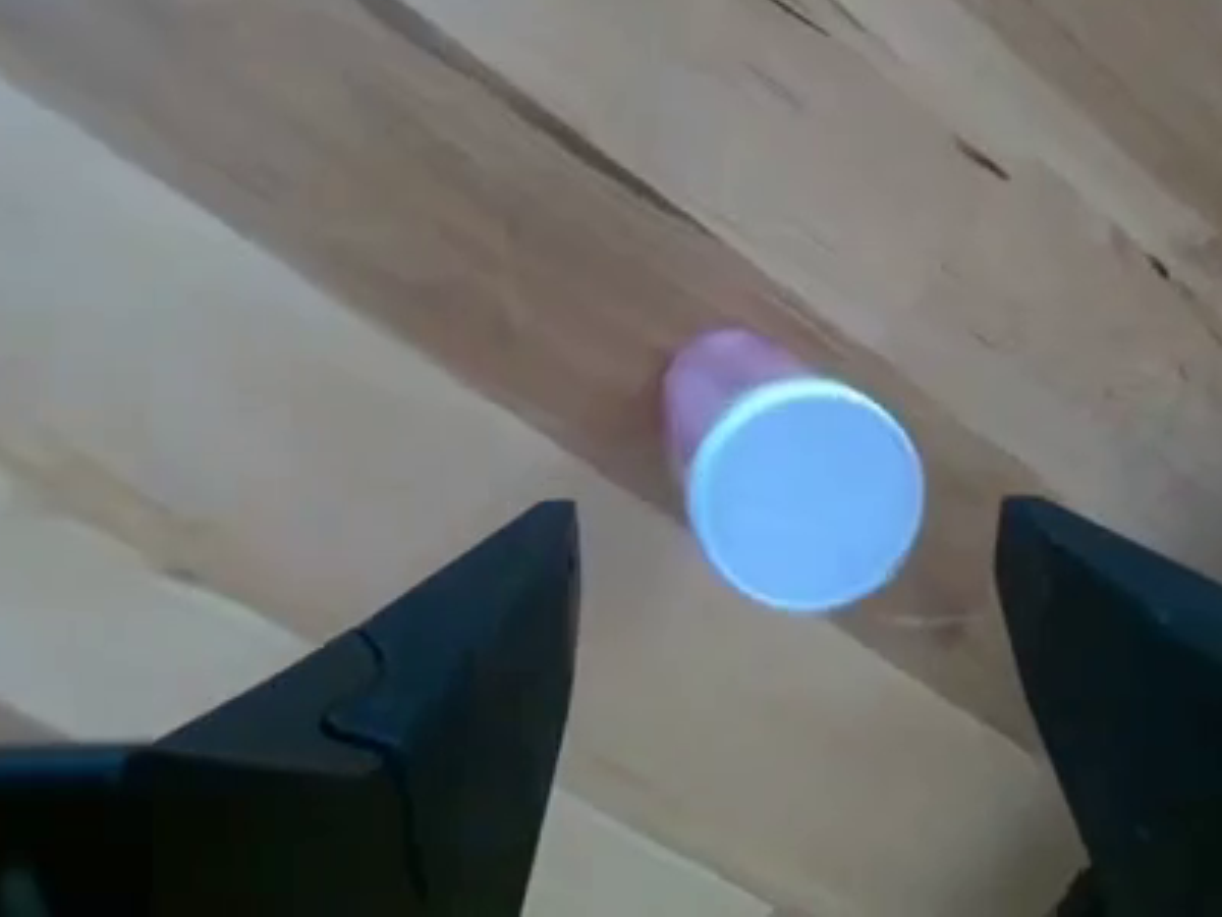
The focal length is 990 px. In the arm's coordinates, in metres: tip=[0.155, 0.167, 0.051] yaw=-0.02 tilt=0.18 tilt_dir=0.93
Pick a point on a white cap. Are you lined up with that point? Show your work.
White cap: pixel (789, 487)
Where the gripper would land: (803, 528)
Gap right in the picture: about -0.002 m
Gap up in the picture: about 0.004 m
Picture right, in the arm's axes = (cos(yaw), sin(yaw)) = (cos(-0.02), sin(-0.02)) = (1.000, -0.020)
Picture up, in the arm's axes = (-sin(yaw), cos(yaw)) = (0.020, 1.000)
Move = gap right * picture right + gap up * picture up = -0.002 * (1.000, -0.020) + 0.004 * (0.020, 1.000) = (-0.002, 0.004) m
Target = tip + move = (0.155, 0.167) + (-0.002, 0.004) = (0.153, 0.171) m
Distance to move = sqrt((-0.002)^2 + 0.004^2) = 0.004 m
Lined up (within 0.02 m)? 0.004 < 0.02, so yes
